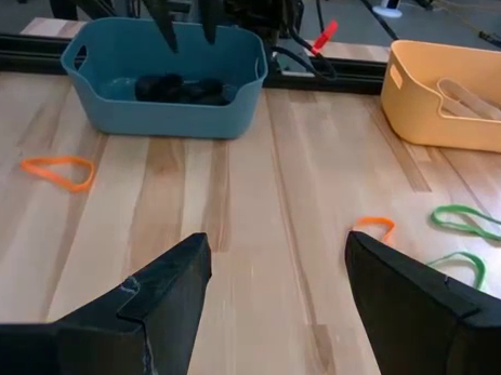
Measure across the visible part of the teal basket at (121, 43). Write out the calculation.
True size ≈ 18.5 cm
Edge pixels: (69, 73), (262, 82)
Size in the image = √((262 − 69)² + (82 − 73)²) = 193 px
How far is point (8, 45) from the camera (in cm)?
46.7
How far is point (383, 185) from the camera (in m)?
0.378
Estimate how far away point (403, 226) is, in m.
0.338
